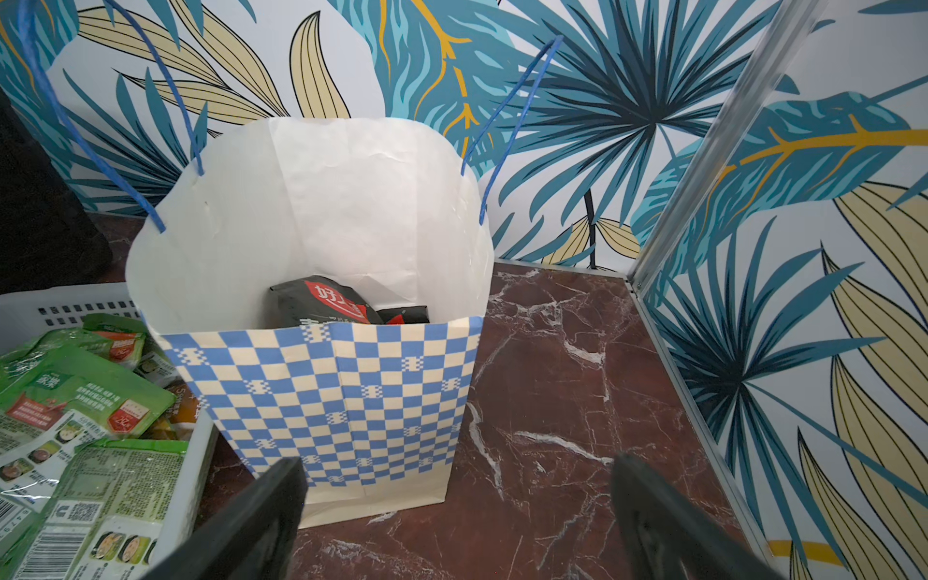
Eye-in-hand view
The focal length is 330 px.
Find the left/right offset of the bag at 346,200 relative to the tips of the gripper. Roughly is fine.
Answer:
left 5 inches
How far past the fingertips, in the pointing direction, is the red logo at 330,297? Roughly is fine.
Answer:
about 12 inches
Check whether the red logo at 330,297 lies right of the TCP.
Answer:
no
Camera distance of the bag at 346,200? Roughly is fine.
Answer:
about 16 inches
